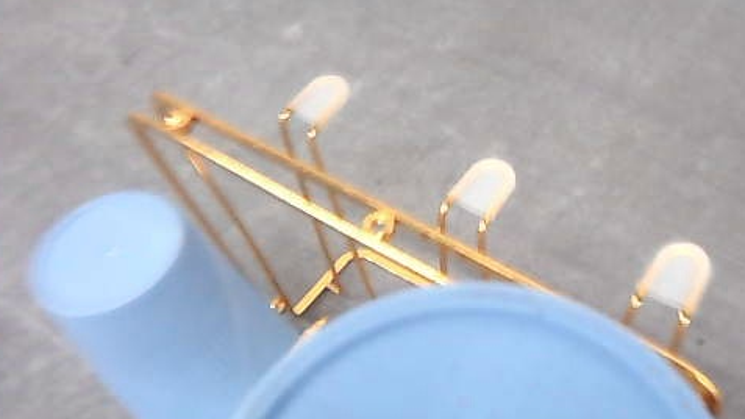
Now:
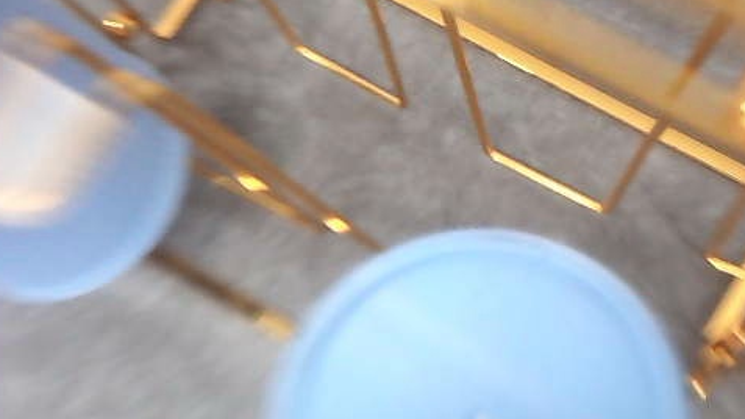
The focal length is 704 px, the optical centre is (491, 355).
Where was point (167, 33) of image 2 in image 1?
[300, 312]
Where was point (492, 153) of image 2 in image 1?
hidden
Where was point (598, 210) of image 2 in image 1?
out of view
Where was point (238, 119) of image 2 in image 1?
hidden
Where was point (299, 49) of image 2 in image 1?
hidden
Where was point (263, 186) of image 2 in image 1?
hidden
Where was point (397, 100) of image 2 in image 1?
hidden
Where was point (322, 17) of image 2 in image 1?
hidden
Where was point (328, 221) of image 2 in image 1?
out of view
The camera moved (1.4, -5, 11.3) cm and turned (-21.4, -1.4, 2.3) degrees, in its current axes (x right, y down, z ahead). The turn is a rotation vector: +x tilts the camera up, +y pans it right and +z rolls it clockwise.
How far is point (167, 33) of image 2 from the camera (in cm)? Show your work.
Same point in image 1: (300, 312)
Lens distortion: small
Without the rotation = (300, 312) rotated by (21.4, 1.4, -2.3) degrees = (294, 38)
Parallax in x = 294 - 167 = 127 px
Pixels from centre = 294 - 491 = -197 px
Depth = (focal length × move right - pixels from centre × move ahead) / parallax = (704 × 1.4 - (-197) × 11.3) / 127 = (985.6 - (-2226.1)) / 127 = 3211.7 / 127 = 25.3 cm
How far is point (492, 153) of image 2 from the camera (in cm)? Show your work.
Same point in image 1: hidden, so can't triangulate
Depth ≈ 24.5 cm
